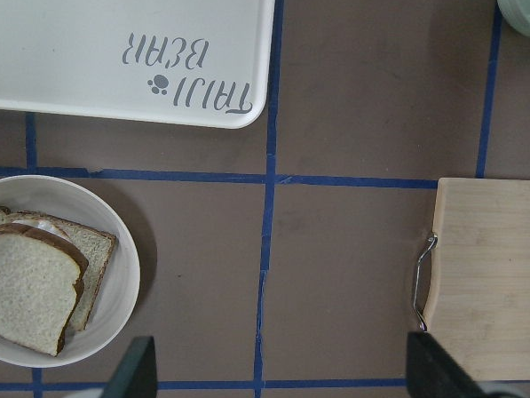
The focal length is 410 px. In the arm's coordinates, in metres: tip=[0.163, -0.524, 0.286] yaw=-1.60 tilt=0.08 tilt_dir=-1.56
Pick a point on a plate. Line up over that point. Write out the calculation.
Plate: pixel (55, 196)
Spot straight below the gripper: (237, 225)
Error right in the picture ≈ -0.185 m
Error up in the picture ≈ 0.037 m
Picture right, in the arm's axes = (cos(yaw), sin(yaw)) = (cos(-1.60), sin(-1.60)) = (-0.029, -1.000)
Picture up, in the arm's axes = (-sin(yaw), cos(yaw)) = (1.000, -0.029)
Move = error right · picture right + error up · picture up = -0.185 · (-0.029, -1.000) + 0.037 · (1.000, -0.029) = (0.042, 0.184) m
Goal = tip + move = (0.163, -0.524) + (0.042, 0.184) = (0.205, -0.340) m
Distance to move = √(0.042² + 0.184²) = 0.189 m
Lined up already (within 0.02 m)? 0.189 ≥ 0.02, so no
